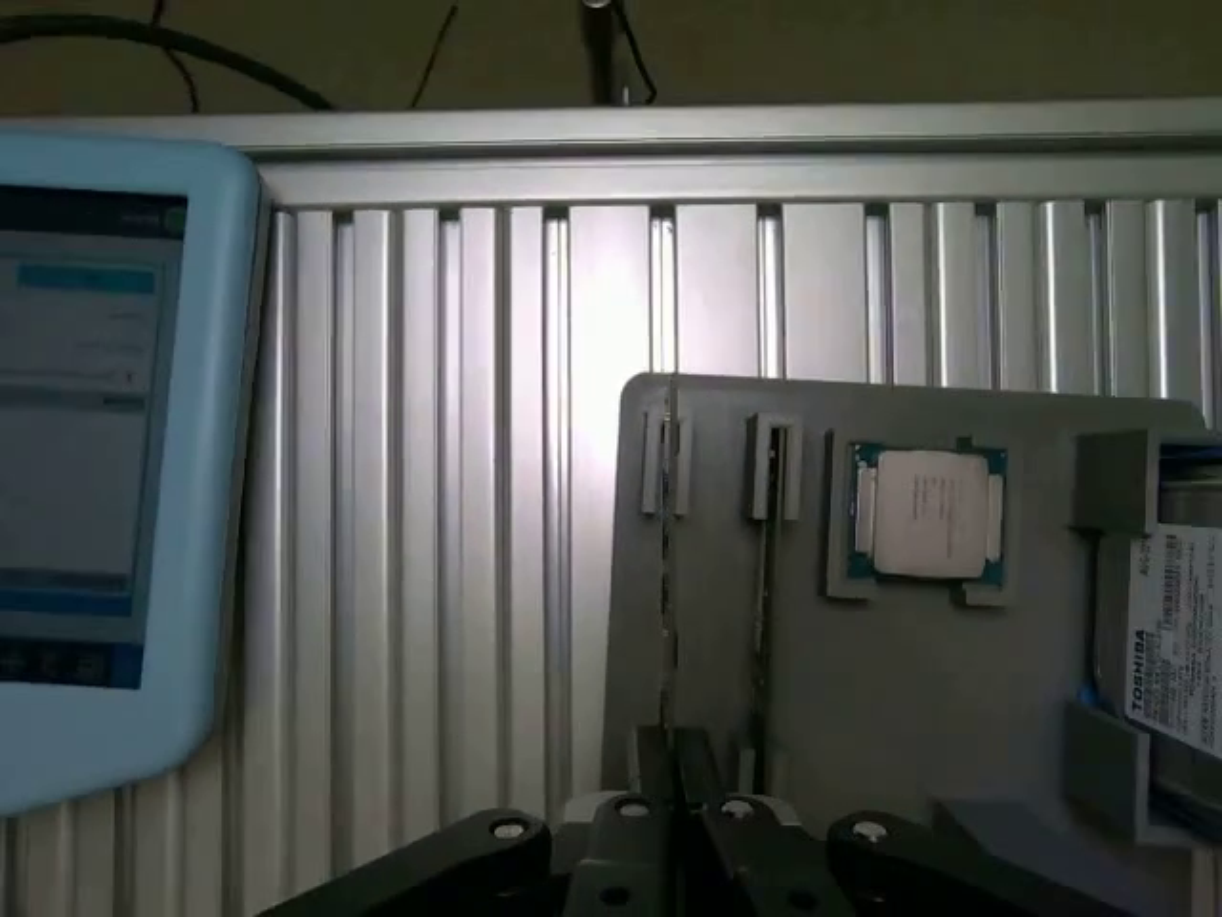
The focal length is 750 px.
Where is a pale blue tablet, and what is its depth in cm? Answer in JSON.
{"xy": [128, 237], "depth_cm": 25.0}
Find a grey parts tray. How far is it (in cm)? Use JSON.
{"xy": [913, 692], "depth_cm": 26.1}
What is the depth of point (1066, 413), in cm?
26.4
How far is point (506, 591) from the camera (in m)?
0.276
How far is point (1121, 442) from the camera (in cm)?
23.7
